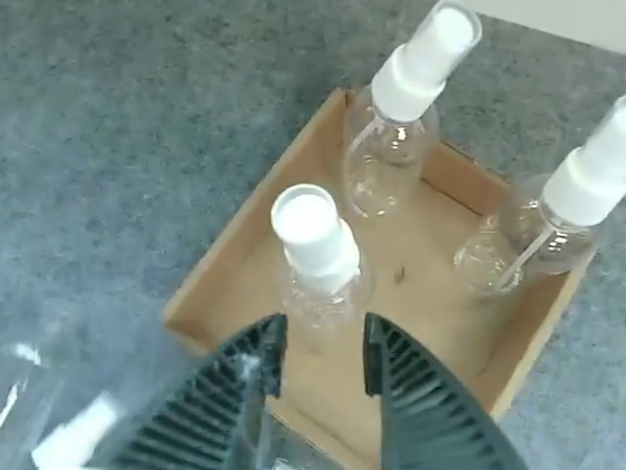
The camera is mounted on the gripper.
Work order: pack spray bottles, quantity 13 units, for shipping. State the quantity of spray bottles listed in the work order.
The work order lists 13 units.

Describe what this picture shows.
A gripper with dark ridged fingers reaches over a shallow cardboard box holding clear bottles with white tops, set on a mottled grey surface.

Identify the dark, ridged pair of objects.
Gripper fingers

How big is the depth gap between pixel 61,176 and pixel 437,57?
142 mm

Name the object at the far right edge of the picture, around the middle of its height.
It is a clear spray bottle with a white top.

